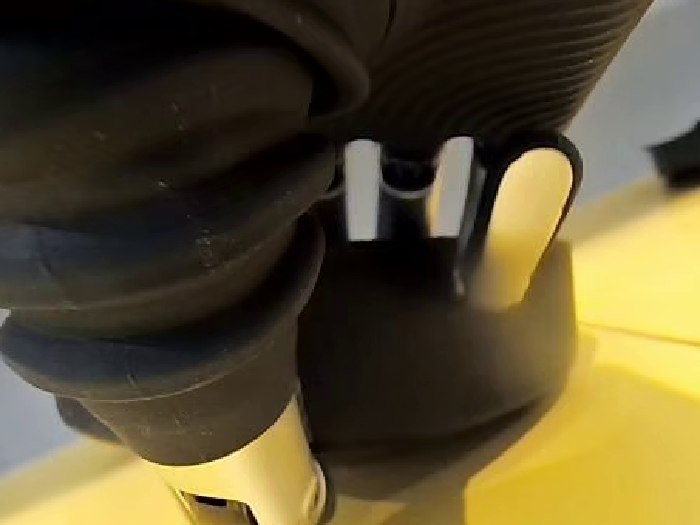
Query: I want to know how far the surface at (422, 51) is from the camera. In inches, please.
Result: About 3in
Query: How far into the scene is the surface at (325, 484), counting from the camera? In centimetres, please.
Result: About 13cm
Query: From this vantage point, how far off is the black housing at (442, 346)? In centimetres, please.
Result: About 13cm
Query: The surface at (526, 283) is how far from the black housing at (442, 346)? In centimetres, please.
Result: About 3cm
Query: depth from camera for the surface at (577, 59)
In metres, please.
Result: About 0.07m
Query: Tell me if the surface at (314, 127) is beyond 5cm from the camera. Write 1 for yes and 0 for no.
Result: 1
